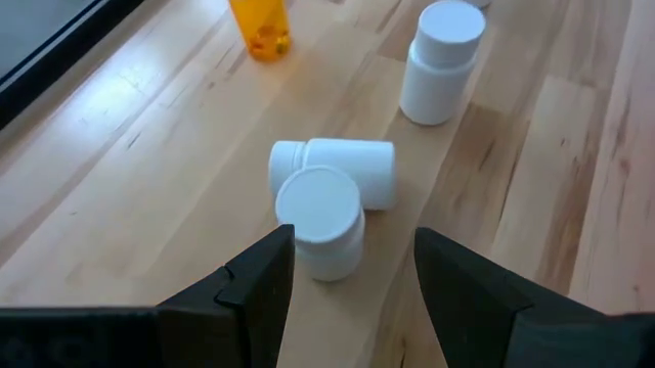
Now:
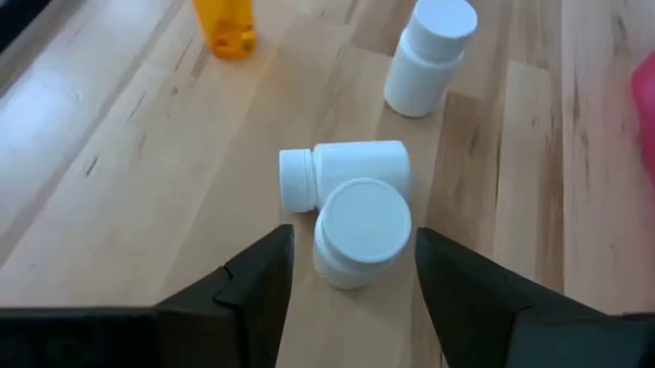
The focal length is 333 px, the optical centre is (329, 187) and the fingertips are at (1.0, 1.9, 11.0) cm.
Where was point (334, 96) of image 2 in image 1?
[350, 99]
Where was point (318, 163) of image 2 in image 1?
[305, 155]
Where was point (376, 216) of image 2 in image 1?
[326, 201]
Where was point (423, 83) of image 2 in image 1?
[428, 89]
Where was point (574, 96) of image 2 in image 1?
[622, 118]
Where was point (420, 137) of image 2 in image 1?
[428, 146]
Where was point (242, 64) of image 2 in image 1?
[273, 65]
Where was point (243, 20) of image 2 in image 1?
[281, 26]
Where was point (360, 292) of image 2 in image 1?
[336, 284]
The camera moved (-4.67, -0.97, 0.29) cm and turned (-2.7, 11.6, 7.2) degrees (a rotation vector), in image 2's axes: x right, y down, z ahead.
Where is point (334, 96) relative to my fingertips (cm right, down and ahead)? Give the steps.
Match in image 1: (350, 99)
Lens distortion: small
With the camera's turn undone = (350, 99) rotated by (2.7, -11.6, -7.2) degrees = (270, 83)
Disparity in x = 270 - 334 = -64 px
Pixels from centre = 270 - 329 = -59 px
Depth = (focal length · move right - pixels from centre · move ahead) / disparity = (333 · (-4.67) - (-59) · 0.29) / (-64) = (-1555.11 - (-17.11)) / (-64) = -1538 / (-64) = 24.0 cm
Right of the camera = (x - centre x) · depth / focal length = (334 - 329) · 24.0 / 333 = 0.4 cm
Down from the camera = (y - centre y) · depth / focal length = (96 - 187) · 24.0 / 333 = -6.6 cm
Offset = (right, down, depth) - fingertips = (0.4, -6.6, 24.0) - (1.0, 1.9, 11.0) = (-0.6, -8.5, 13.0) cm
Between the fingers? no
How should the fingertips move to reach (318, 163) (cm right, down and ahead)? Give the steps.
Match in image 1: (305, 155)
Lens distortion: small
With the camera's turn undone = (305, 155) rotated by (2.7, -11.6, -7.2) degrees = (230, 145)
Disparity in x = 230 - 318 = -88 px
Pixels from centre = 230 - 329 = -99 px
Depth = (focal length · move right - pixels from centre · move ahead) / disparity = (333 · (-4.67) - (-99) · 0.29) / (-88) = (-1555.11 - (-28.71)) / (-88) = -1526.4 / (-88) = 17.3 cm
Right of the camera = (x - centre x) · depth / focal length = (318 - 329) · 17.3 / 333 = -0.6 cm
Down from the camera = (y - centre y) · depth / focal length = (163 - 187) · 17.3 / 333 = -1.2 cm
Offset = (right, down, depth) - fingertips = (-0.6, -1.2, 17.3) - (1.0, 1.9, 11.0) = (-1.6, -3.1, 6.3) cm
Between the fingers? no
